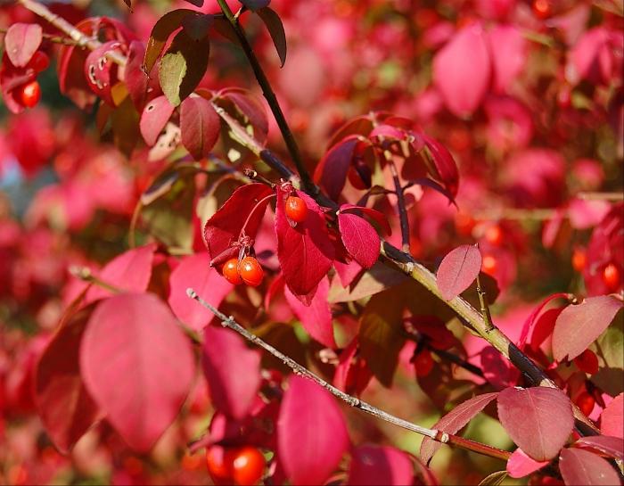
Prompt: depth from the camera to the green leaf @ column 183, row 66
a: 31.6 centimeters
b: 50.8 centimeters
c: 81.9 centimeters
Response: a

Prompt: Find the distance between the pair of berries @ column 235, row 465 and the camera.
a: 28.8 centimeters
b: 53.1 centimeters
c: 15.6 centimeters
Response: a

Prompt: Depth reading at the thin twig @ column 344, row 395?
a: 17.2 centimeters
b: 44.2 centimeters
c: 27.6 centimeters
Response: c

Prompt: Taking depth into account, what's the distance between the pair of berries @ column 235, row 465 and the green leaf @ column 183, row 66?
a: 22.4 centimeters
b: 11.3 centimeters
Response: b

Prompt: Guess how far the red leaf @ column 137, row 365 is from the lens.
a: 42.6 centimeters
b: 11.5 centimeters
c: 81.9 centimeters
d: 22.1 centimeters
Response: d

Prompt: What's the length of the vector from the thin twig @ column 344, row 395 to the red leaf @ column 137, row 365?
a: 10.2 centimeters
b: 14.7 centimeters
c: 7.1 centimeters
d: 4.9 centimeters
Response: c

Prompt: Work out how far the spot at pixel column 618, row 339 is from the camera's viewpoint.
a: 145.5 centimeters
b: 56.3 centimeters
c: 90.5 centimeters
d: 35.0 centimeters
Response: d

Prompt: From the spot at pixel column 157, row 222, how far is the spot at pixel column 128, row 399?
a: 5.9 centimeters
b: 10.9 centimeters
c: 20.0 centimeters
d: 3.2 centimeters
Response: c

